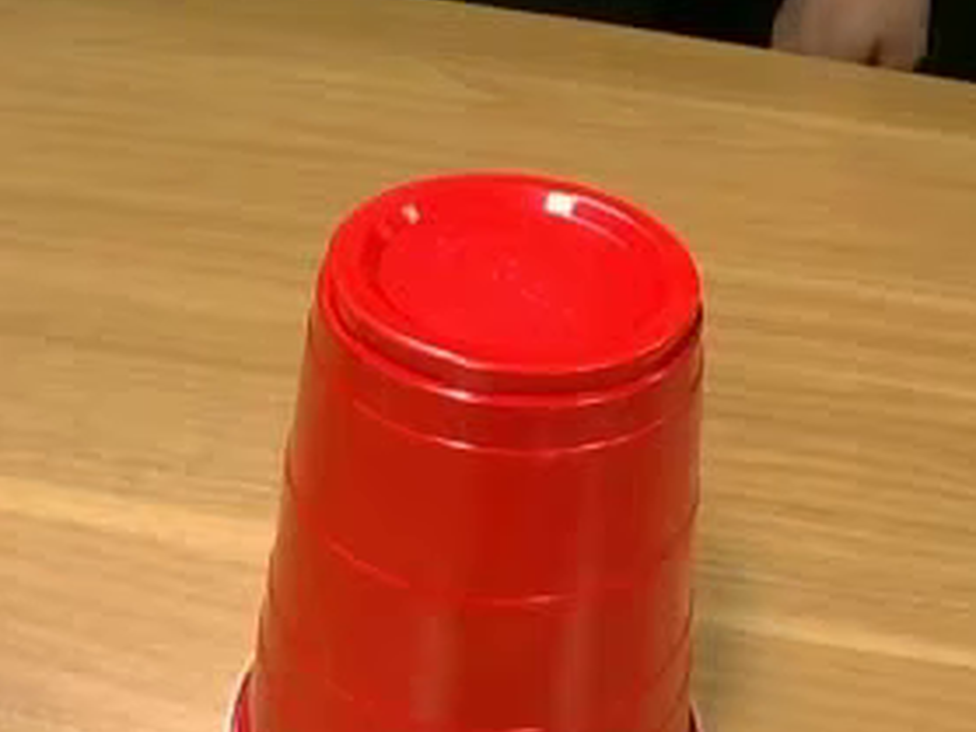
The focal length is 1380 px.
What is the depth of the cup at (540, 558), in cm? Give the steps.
Real span ~ 7.0 cm
Edges: (276, 556), (692, 560)
Apparent span = sqrt((692 - 276)**2 + (560 - 556)**2) = 416 px
Distance = focal length * real span / apparent span = 1380 * 7.0 / 416 = 23.2 cm
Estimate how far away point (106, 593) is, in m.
0.302
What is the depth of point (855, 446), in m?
0.378
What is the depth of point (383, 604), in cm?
21.5
